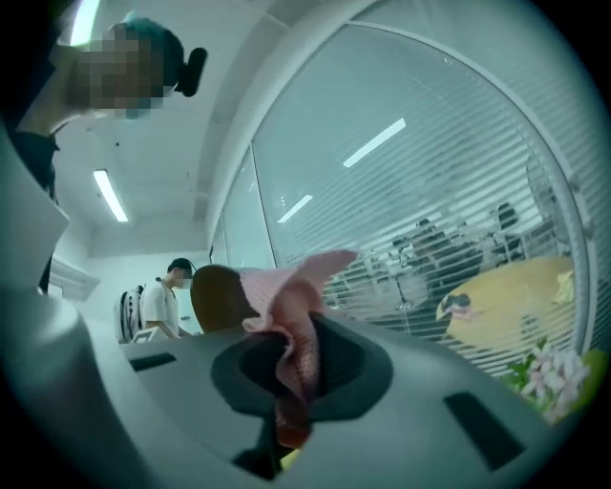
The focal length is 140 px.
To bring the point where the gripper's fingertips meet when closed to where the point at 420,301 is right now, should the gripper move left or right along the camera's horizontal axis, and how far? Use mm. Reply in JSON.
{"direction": "right", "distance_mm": 296}

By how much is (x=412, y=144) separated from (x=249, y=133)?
1.187 m

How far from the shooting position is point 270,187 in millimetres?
761

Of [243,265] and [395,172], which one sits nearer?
[395,172]

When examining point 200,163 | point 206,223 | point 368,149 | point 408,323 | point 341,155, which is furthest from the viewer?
point 206,223

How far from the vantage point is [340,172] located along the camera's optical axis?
0.443 m

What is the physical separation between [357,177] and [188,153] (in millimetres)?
2486

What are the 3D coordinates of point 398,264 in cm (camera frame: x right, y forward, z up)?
(24.1, 33.4, -5.6)

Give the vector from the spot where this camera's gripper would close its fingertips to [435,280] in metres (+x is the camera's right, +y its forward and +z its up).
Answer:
(0.314, 0.159, -0.037)

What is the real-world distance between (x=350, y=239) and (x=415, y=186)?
23.2cm

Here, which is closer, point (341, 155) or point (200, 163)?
point (341, 155)

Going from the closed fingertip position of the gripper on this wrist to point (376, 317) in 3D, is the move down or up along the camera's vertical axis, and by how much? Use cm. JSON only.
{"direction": "down", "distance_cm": 17.4}

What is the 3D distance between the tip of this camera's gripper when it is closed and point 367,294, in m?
0.369

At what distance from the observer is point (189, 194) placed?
7.580 ft

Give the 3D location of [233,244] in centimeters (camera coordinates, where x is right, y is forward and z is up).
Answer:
(-69.9, 130.5, -1.6)

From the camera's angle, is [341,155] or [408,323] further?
[341,155]

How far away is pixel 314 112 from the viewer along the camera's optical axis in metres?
0.495

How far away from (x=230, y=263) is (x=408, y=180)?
1612 mm

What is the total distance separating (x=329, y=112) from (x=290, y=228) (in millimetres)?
514

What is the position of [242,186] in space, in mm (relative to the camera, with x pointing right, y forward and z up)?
(-528, 1093, 462)

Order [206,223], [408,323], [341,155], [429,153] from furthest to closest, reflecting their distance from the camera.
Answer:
[206,223] → [341,155] → [408,323] → [429,153]

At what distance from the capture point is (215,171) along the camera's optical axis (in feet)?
6.705

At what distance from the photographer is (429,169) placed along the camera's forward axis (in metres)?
0.256

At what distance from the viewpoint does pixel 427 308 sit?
0.278 m

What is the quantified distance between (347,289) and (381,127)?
1.680ft

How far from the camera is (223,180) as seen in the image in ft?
5.012

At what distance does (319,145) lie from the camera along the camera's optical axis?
49.7 cm
